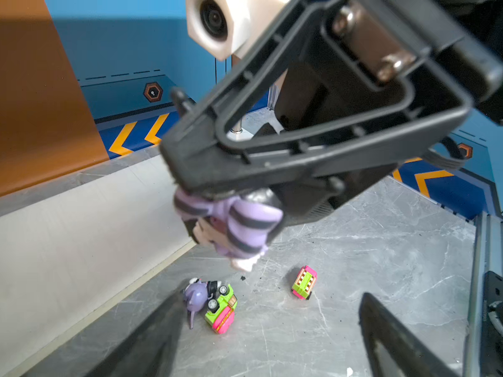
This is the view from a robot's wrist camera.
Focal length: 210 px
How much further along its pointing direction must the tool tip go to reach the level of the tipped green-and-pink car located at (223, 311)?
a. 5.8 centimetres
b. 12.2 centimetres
b
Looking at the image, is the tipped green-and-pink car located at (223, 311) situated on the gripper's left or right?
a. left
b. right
a
